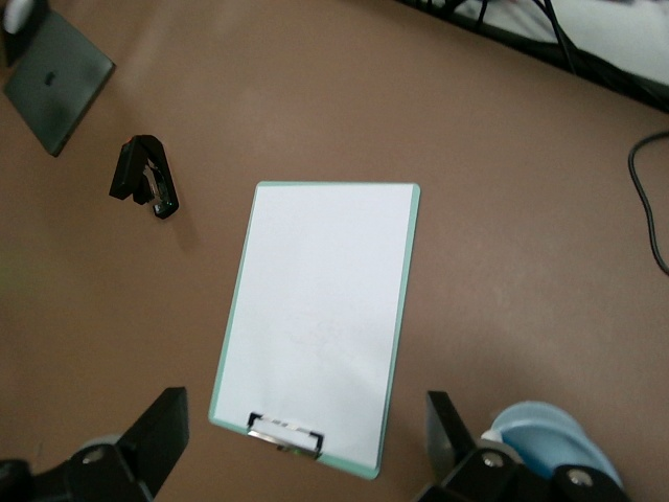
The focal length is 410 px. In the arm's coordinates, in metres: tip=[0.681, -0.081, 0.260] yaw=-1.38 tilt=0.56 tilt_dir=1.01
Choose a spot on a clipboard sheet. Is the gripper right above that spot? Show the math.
Clipboard sheet: at (309, 352)
Going straight down, the gripper lands at: (436, 373)
Error right in the image: about -0.139 m
Error up in the image: about 0.023 m
Image right, in the arm's axes = (cos(yaw), sin(yaw)) = (cos(-1.38), sin(-1.38)) = (0.190, -0.982)
Image up, in the arm's axes = (-sin(yaw), cos(yaw)) = (0.982, 0.190)
Move = error right * image right + error up * image up = -0.139 * (0.190, -0.982) + 0.023 * (0.982, 0.190) = (-0.004, 0.141) m
New position = tip + move = (0.681, -0.081) + (-0.004, 0.141) = (0.677, 0.060) m
Distance to move = sqrt((-0.004)^2 + 0.141^2) = 0.141 m
Lined up (within 0.02 m)? 0.141 >= 0.02, so no
